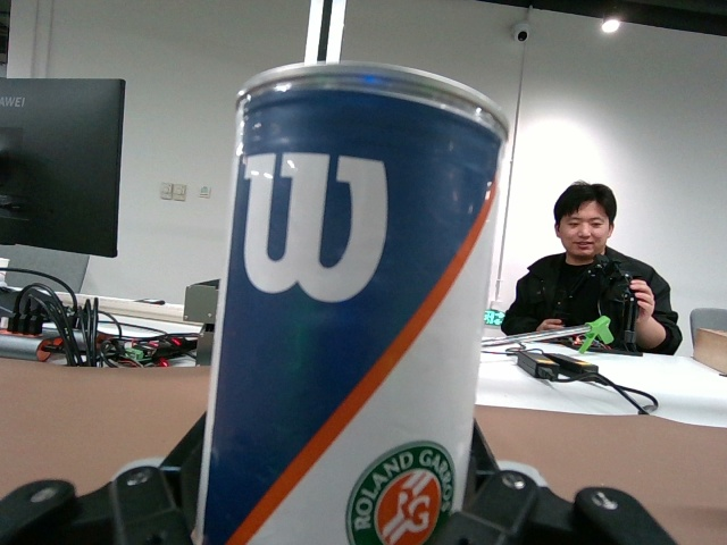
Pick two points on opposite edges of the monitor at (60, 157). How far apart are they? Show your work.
Actual size ≈ 30.4 cm
Edge pixels: (58, 249), (62, 80)
Size in the image = √((62 − 58)² + (249 − 80)²) = 169 px
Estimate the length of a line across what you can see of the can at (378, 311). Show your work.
Actual size ≈ 6.4 cm
Edge pixels: (219, 296), (480, 322)
Size in the image = √((480 − 219)² + (322 − 296)²) = 262 px
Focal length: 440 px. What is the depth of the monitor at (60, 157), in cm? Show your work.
Distance from the camera = focal length × actual size ÷ size in the image = 440 × 30.4 ÷ 169 = 79.1 cm
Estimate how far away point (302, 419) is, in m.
0.094
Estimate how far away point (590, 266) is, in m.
1.422
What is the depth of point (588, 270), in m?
1.406
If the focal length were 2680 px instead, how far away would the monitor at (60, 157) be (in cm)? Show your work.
Distance from the camera = focal length × actual size ÷ size in the image = 2680 × 30.4 ÷ 169 = 482.1 cm
